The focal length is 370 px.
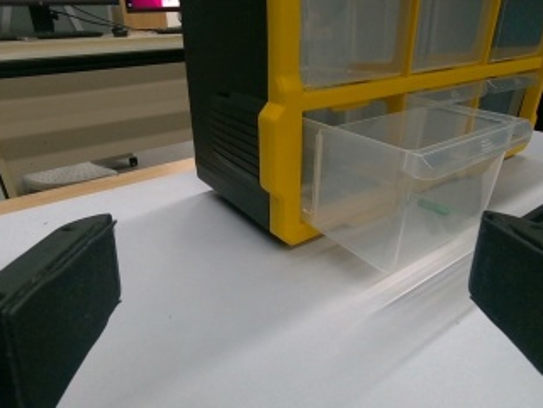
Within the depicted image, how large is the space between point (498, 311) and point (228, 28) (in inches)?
9.69

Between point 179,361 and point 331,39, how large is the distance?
22.8 centimetres

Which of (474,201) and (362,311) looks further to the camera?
(474,201)

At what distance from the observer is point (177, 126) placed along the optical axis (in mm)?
1439

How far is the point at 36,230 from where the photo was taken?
32.2 centimetres

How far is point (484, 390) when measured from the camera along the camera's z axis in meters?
0.185

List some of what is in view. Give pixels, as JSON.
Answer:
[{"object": "pulled-out clear drawer", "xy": [404, 182]}]

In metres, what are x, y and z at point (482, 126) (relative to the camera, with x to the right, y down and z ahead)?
(0.150, -0.055, 0.268)

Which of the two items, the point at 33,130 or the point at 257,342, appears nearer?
the point at 257,342

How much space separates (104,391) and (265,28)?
0.225m

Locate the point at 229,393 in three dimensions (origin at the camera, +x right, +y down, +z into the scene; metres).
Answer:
(-0.021, 0.095, 0.184)

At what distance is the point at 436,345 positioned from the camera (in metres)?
0.210

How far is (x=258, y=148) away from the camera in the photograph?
0.874 feet

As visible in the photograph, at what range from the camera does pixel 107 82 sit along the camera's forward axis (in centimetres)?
124.0

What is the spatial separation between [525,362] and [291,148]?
0.584ft

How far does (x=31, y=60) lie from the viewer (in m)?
0.831

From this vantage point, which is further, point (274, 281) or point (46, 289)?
point (274, 281)

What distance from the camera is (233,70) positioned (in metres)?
0.270
